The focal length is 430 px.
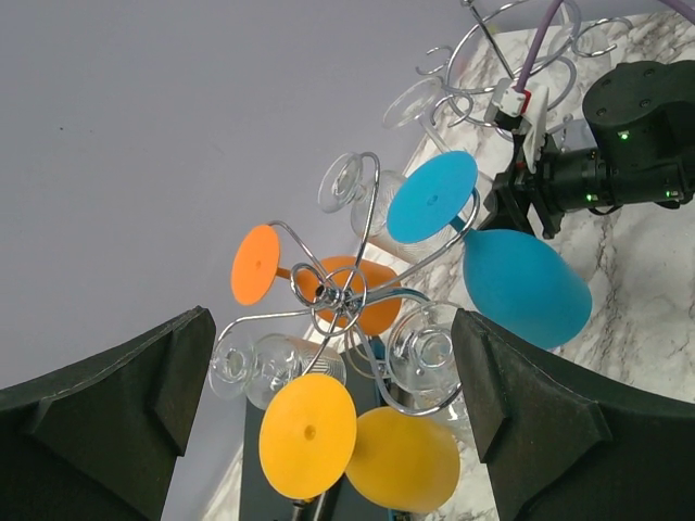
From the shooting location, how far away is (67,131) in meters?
0.513

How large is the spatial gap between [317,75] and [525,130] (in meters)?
0.412

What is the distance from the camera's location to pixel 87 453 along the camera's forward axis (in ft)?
0.264

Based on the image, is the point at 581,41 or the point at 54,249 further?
the point at 581,41

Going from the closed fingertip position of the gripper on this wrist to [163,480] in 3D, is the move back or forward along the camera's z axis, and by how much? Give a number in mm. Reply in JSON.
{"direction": "back", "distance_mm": 36}

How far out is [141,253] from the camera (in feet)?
1.996

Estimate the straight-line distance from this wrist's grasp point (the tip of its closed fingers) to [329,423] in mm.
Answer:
138

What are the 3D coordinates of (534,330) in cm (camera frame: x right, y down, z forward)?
(14.0, 4.9, 32.2)

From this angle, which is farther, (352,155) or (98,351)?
(98,351)

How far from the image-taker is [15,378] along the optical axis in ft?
1.838

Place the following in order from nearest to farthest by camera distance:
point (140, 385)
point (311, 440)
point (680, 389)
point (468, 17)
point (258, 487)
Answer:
point (140, 385), point (311, 440), point (680, 389), point (258, 487), point (468, 17)

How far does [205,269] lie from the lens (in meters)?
0.675

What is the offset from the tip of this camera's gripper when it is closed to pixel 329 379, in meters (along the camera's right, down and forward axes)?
(-0.007, 0.054, 0.125)

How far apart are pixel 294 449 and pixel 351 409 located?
0.152 ft

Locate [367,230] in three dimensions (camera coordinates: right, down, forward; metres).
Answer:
(0.013, -0.028, 0.338)

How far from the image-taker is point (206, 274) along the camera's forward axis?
0.678m

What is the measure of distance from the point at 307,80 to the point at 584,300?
533 millimetres

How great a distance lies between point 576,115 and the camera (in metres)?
0.638

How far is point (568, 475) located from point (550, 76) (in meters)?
0.777

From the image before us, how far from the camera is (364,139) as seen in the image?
776mm

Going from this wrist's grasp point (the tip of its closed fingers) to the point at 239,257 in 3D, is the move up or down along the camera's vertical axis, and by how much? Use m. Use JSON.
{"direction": "up", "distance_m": 0.027}

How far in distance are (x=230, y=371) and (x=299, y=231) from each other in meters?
0.437

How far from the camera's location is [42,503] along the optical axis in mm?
71

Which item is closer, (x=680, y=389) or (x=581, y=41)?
(x=680, y=389)

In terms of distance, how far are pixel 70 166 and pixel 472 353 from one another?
573mm

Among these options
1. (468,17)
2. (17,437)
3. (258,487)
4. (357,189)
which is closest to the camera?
(17,437)

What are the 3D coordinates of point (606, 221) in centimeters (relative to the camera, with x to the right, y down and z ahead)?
(32.9, -5.6, 54.3)
